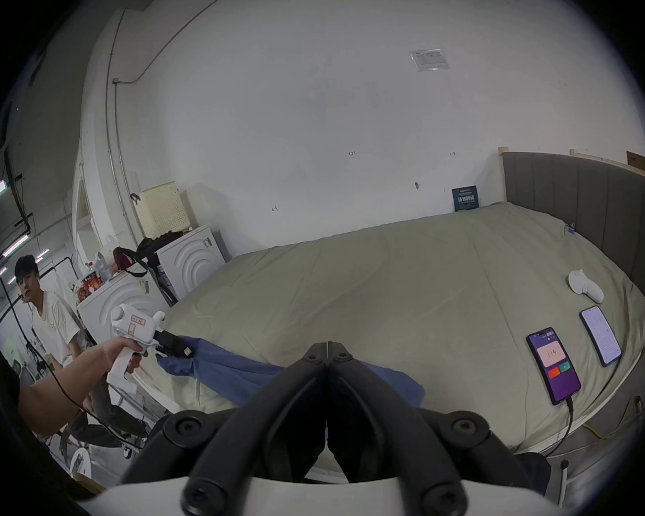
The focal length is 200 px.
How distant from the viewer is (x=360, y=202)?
48.85 inches

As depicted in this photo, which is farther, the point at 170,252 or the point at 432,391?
the point at 170,252

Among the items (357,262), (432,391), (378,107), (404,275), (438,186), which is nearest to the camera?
(432,391)

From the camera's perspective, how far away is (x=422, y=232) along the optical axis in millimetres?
871

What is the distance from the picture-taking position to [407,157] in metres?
1.042

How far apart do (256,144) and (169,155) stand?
110.7cm

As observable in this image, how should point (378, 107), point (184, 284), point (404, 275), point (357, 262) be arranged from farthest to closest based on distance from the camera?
point (184, 284), point (378, 107), point (357, 262), point (404, 275)

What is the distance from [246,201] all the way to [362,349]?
4.655ft

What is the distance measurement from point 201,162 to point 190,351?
1.629 m

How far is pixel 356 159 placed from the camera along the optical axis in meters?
1.133

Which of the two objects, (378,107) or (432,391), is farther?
(378,107)

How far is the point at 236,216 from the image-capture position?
1.556 metres

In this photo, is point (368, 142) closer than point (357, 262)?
No

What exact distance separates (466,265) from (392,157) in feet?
2.745

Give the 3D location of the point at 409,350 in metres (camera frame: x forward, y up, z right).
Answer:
(0.359, -0.188, 0.177)

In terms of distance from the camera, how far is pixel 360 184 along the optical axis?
119.6 centimetres

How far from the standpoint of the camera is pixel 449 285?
1.571 feet

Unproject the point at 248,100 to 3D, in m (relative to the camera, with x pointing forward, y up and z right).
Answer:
(1.106, 1.136, -0.541)

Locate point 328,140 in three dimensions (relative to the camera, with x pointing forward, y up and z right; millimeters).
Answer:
(1122, 737, 37)

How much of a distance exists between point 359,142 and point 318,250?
70.3 cm

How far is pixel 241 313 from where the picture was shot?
2.269ft

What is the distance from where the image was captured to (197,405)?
1.115 ft

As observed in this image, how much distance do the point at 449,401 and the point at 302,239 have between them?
128.2 cm
